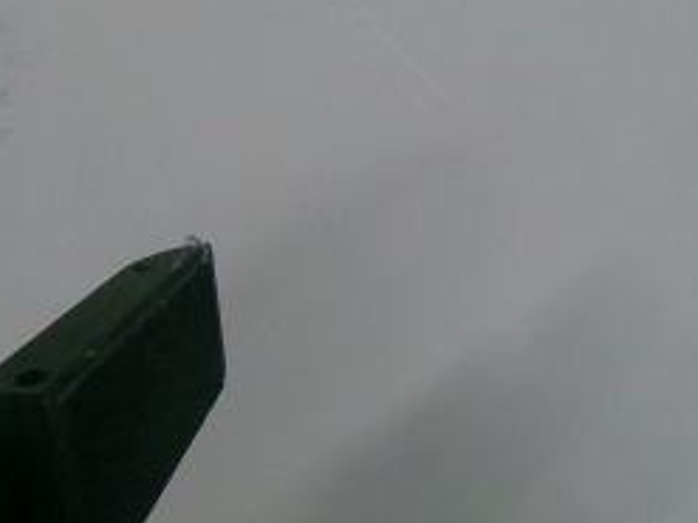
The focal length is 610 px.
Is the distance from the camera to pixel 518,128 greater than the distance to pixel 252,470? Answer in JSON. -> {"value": true}
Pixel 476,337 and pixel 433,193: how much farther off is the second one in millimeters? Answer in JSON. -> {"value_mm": 27}
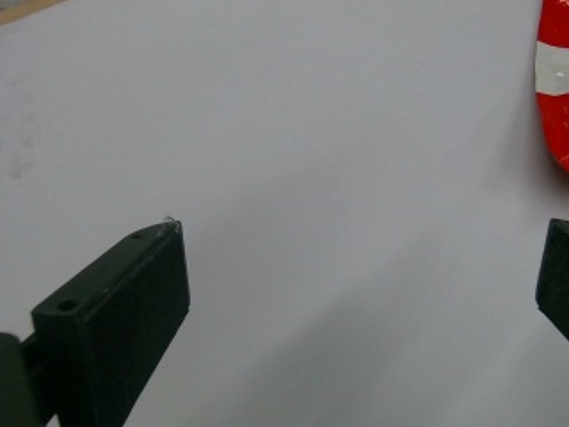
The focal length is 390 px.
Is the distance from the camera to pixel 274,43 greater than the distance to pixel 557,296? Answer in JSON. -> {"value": true}
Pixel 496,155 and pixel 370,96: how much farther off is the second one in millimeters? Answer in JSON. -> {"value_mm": 38}
